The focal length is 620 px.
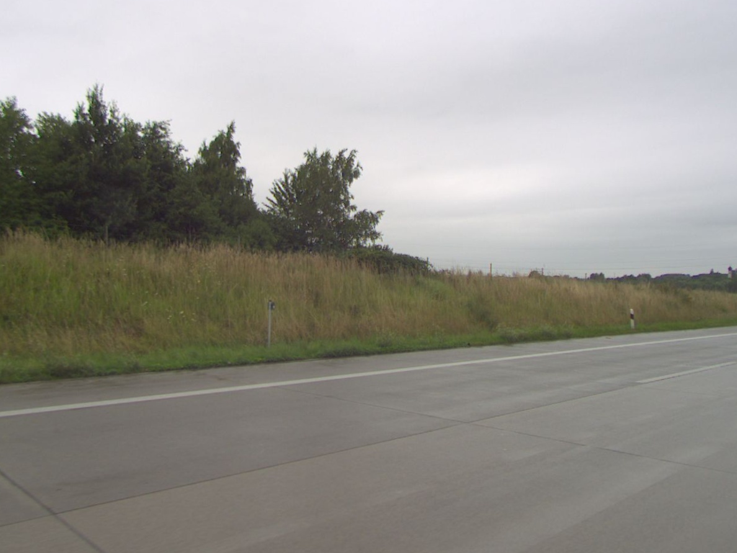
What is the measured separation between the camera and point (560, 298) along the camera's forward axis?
1371 inches

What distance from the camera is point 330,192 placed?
44741mm

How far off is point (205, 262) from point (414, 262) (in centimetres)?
1237

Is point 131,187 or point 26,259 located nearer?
point 26,259

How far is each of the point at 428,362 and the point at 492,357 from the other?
2226 millimetres

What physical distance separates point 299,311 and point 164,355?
8.01m

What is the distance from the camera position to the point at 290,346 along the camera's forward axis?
15361 mm

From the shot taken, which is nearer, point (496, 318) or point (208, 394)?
point (208, 394)

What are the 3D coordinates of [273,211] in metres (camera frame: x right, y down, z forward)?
(-7.47, -4.88, 47.71)

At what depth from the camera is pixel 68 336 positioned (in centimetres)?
1401

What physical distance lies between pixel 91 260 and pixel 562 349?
46.5 ft

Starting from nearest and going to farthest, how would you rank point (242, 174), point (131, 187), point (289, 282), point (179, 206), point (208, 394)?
point (208, 394) < point (289, 282) < point (131, 187) < point (179, 206) < point (242, 174)

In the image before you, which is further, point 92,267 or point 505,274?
point 505,274

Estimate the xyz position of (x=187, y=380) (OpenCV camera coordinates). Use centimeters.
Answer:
(-314, 173, 1035)

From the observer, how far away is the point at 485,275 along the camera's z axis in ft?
113

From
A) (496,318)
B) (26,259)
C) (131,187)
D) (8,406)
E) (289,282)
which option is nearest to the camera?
(8,406)

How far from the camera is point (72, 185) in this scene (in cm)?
3195

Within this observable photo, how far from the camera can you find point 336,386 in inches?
396

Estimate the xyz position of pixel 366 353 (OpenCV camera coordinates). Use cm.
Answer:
(-8, 194, 1612)

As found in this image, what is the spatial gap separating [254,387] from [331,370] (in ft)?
8.66

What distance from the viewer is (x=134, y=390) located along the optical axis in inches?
362

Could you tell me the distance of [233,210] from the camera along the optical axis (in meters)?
44.4

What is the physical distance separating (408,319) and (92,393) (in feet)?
51.7
